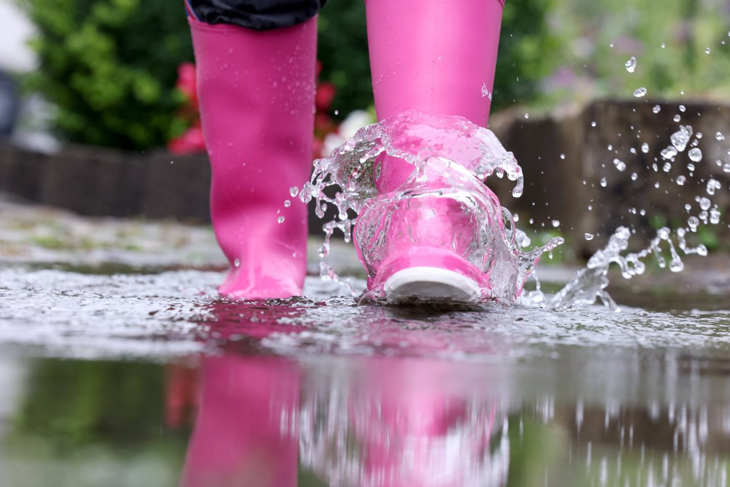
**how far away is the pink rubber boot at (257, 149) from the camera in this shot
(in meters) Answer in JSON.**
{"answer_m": 1.53}

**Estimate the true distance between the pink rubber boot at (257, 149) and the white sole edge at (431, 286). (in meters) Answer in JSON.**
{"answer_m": 0.35}

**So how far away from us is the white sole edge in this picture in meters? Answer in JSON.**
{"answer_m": 1.25}

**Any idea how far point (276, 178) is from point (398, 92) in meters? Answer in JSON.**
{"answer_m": 0.23}

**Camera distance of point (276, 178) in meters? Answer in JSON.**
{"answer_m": 1.54}

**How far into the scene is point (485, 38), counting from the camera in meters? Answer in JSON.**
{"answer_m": 1.37}

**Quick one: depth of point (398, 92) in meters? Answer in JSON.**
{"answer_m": 1.36}

